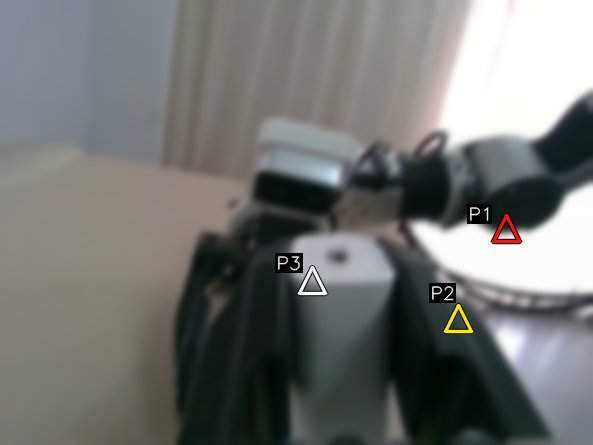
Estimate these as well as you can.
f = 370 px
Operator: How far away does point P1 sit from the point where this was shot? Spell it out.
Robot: thirty-one centimetres
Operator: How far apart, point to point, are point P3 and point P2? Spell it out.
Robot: three centimetres
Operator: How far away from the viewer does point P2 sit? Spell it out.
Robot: six centimetres
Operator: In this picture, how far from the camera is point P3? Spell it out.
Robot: seven centimetres
